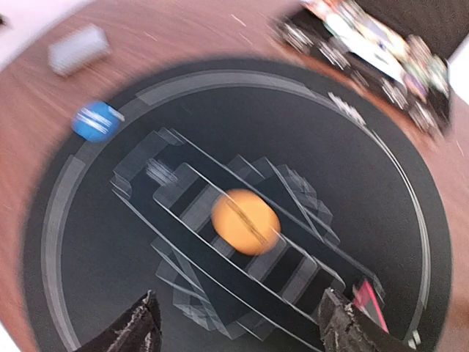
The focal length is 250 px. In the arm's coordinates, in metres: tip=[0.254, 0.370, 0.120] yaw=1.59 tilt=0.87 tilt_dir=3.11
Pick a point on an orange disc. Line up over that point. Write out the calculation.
Orange disc: pixel (246, 223)
Where the gripper would land: (235, 298)
Error right in the image ~ 0.010 m
Error up in the image ~ 0.064 m
Image right, in the arm's axes = (cos(yaw), sin(yaw)) = (cos(1.59), sin(1.59)) = (-0.019, 1.000)
Image up, in the arm's axes = (-sin(yaw), cos(yaw)) = (-1.000, -0.019)
Move = error right * image right + error up * image up = 0.010 * (-0.019, 1.000) + 0.064 * (-1.000, -0.019) = (-0.064, 0.009) m
Target = tip + move = (0.254, 0.370) + (-0.064, 0.009) = (0.190, 0.379) m
Distance to move = sqrt((-0.064)**2 + 0.009**2) = 0.065 m
Lined up before moving (within 0.02 m)? 0.065 >= 0.02, so no
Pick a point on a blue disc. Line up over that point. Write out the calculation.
Blue disc: pixel (97, 121)
Where the gripper would land: (235, 298)
Error right in the image ~ -0.156 m
Error up in the image ~ 0.173 m
Image right, in the arm's axes = (cos(yaw), sin(yaw)) = (cos(1.59), sin(1.59)) = (-0.019, 1.000)
Image up, in the arm's axes = (-sin(yaw), cos(yaw)) = (-1.000, -0.019)
Move = error right * image right + error up * image up = -0.156 * (-0.019, 1.000) + 0.173 * (-1.000, -0.019) = (-0.170, -0.159) m
Target = tip + move = (0.254, 0.370) + (-0.170, -0.159) = (0.084, 0.211) m
Distance to move = sqrt((-0.170)**2 + (-0.159)**2) = 0.233 m
Lined up before moving (within 0.02 m)? 0.233 >= 0.02, so no
